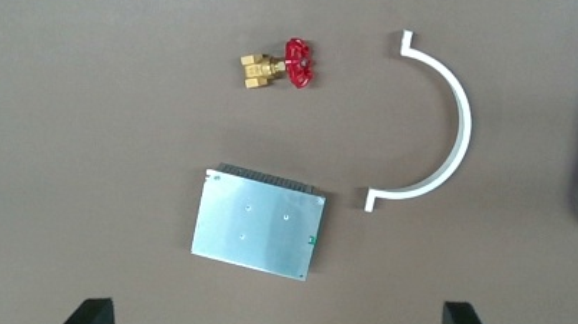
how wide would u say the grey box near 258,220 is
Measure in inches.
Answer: 5.2
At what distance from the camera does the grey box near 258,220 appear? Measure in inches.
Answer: 23.6
